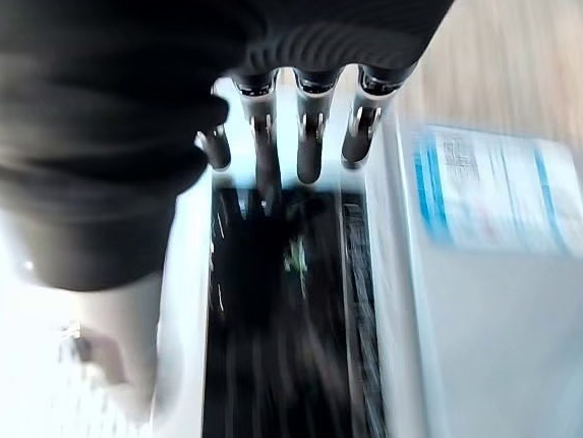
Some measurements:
Are the camera and the point at column 492, row 352 separated by more than 10cm? Format: JSON
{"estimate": true}
need distance the point at column 338, row 2 to the point at column 210, row 279
I need it in cm. Roughly is fine. Format: JSON
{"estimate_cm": 11}
Looking at this photo, would you say the point at column 388, row 384 is nearer to the camera than the point at column 338, row 2? Format: JSON
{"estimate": false}
farther from camera: the point at column 369, row 322 or the point at column 26, row 257? Format: JSON
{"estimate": "point at column 369, row 322"}
From this vantage point, how far off is the point at column 80, row 122 in cm? Roughly is fine. Format: JSON
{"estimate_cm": 5}
If I'm looking through this camera, how far away is the point at column 210, row 279 in cm? Roughly is fine. Format: JSON
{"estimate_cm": 14}
